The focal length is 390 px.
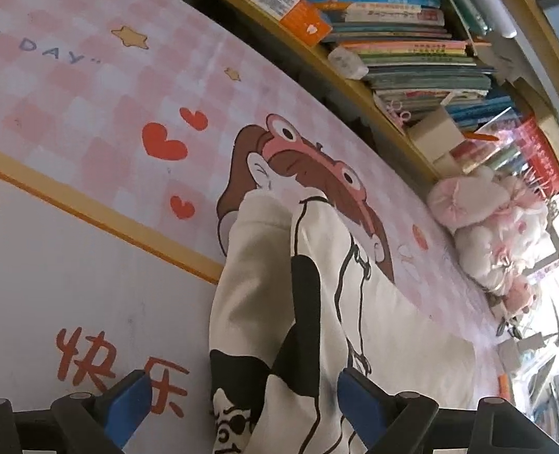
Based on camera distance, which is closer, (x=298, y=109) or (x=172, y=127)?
(x=172, y=127)

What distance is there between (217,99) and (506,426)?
1.003 ft

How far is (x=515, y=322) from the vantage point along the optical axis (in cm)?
63.7

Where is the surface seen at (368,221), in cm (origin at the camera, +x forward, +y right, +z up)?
(38.9, 9.0, 0.7)

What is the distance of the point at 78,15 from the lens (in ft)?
0.828

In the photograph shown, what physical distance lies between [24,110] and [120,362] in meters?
0.149

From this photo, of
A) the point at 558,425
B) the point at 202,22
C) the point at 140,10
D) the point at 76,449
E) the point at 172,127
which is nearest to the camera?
the point at 76,449

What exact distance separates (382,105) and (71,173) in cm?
48.0

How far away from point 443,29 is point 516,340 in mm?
495

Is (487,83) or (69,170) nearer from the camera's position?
(69,170)

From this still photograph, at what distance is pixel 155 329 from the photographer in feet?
0.543

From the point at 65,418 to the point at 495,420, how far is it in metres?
0.101

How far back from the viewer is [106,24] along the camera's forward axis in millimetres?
271

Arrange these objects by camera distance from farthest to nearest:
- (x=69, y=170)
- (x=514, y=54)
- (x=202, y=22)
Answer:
(x=514, y=54)
(x=202, y=22)
(x=69, y=170)

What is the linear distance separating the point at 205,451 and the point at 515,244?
0.561 meters

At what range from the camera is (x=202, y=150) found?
0.262m

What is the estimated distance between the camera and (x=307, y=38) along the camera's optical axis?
0.460 m

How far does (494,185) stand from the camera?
1.778ft

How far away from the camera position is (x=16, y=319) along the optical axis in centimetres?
12.3

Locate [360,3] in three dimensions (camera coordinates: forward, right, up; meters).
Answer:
(0.466, 0.115, 0.312)

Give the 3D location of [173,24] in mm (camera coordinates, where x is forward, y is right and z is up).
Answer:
(342, -100, 206)

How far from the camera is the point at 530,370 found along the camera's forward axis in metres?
0.537
